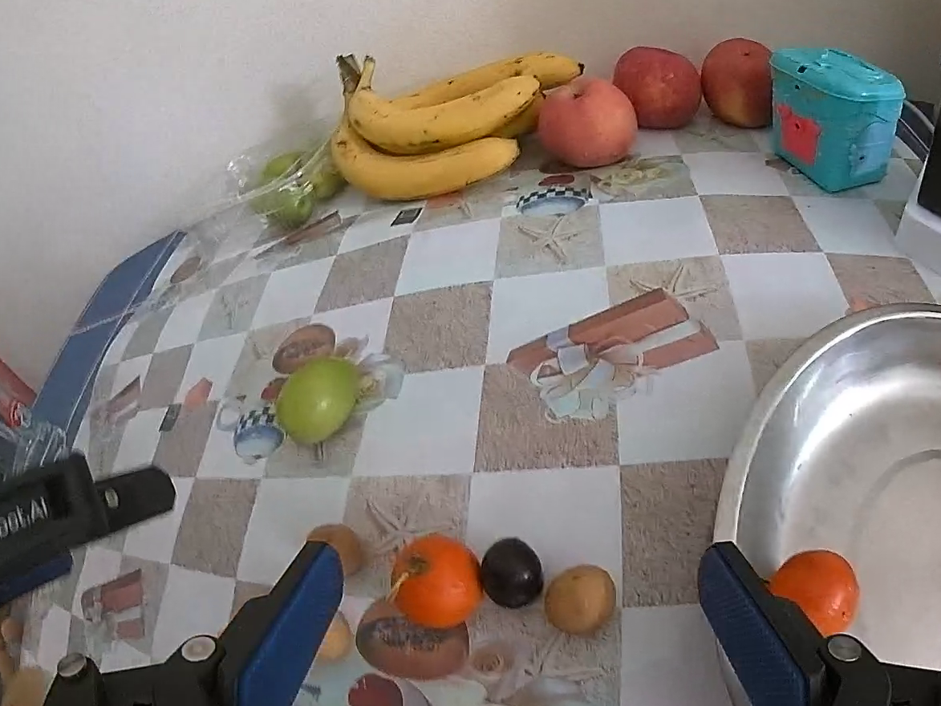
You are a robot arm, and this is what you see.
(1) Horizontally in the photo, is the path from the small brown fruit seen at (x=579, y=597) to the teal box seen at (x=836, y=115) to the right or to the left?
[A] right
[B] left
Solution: [A] right
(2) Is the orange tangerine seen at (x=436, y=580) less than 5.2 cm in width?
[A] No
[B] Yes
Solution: [B] Yes
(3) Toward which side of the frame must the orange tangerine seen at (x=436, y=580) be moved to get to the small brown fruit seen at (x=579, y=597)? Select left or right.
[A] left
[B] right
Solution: [B] right
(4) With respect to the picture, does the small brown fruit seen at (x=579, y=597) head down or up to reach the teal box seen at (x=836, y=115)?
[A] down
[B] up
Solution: [B] up
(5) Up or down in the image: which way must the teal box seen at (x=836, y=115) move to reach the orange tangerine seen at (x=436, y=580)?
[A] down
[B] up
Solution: [A] down
